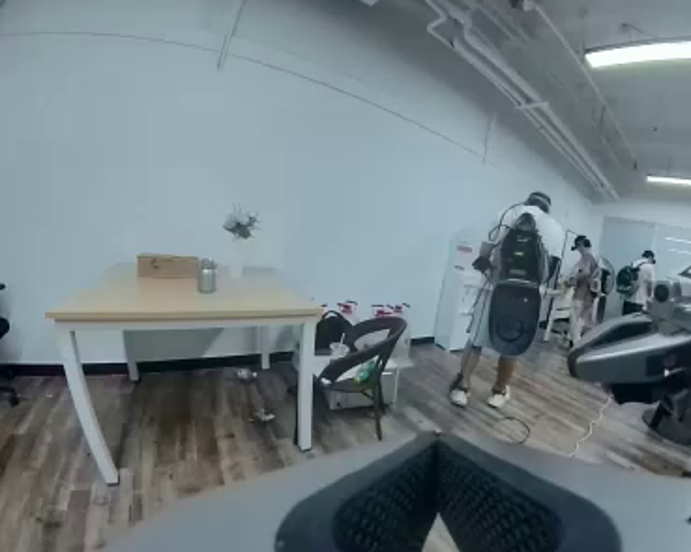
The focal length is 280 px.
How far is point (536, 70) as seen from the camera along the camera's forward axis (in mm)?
2211

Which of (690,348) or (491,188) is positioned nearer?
(690,348)

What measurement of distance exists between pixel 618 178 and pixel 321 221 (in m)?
5.771

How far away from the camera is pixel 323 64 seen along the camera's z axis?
2004mm

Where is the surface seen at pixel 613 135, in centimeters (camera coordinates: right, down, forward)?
(419.4, -250.9, 304.7)

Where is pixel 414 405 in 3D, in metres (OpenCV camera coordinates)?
(0.457, 0.927, 1.855)

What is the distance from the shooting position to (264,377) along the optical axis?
6.993ft

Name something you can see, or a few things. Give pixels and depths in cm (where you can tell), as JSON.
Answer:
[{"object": "small metal cup", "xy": [208, 277], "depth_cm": 126.2}, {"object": "cardboard box", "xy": [169, 266]}, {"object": "person", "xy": [512, 302]}]

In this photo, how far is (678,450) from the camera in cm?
91.6

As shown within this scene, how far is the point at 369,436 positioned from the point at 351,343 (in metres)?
0.572

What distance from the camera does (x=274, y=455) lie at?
52.95 inches

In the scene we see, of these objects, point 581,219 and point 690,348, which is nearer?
point 690,348

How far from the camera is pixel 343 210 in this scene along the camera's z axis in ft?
7.668

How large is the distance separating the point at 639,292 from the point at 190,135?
5.598 m

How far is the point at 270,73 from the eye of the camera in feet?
6.187

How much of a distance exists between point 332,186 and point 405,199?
2.356 feet

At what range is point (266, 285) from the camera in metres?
1.520
